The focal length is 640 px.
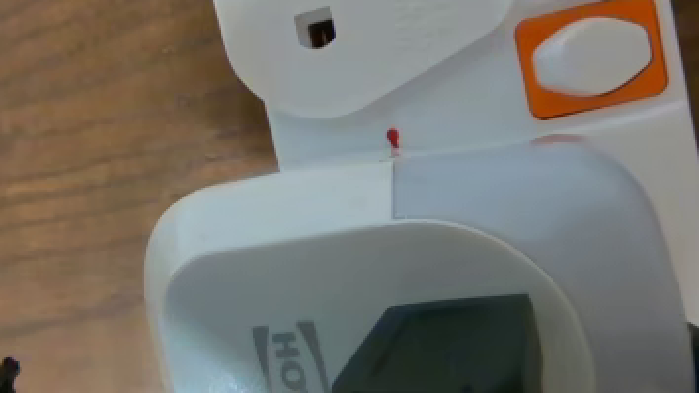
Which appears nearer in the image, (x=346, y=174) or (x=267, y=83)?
(x=346, y=174)

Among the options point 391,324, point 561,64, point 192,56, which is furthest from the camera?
point 192,56

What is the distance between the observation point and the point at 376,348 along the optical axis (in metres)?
0.063

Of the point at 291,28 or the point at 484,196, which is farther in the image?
the point at 291,28

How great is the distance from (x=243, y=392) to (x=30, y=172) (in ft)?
0.331

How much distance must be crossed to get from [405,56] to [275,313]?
4.4 centimetres

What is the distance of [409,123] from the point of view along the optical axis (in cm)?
10.2

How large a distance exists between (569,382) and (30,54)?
13.7cm

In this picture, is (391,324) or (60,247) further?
(60,247)

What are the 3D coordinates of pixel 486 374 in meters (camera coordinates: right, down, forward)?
(0.011, 0.014, 0.053)

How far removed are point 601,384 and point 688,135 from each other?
4.7 cm

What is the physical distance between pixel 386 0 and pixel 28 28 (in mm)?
97

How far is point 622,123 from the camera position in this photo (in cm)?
9.9

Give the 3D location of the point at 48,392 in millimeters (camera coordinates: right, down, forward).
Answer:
(-80, 52, 166)

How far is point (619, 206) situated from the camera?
0.244 feet

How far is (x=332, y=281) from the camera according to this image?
0.249 ft

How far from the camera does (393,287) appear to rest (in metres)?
0.074

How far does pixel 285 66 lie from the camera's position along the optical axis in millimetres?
103

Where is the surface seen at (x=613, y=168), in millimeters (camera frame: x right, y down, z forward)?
(30, -3, 77)

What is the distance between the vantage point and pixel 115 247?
0.499 ft

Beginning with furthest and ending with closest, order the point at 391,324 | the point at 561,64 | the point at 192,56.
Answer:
1. the point at 192,56
2. the point at 561,64
3. the point at 391,324

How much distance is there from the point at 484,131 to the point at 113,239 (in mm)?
96

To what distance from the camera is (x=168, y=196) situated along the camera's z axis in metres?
0.146
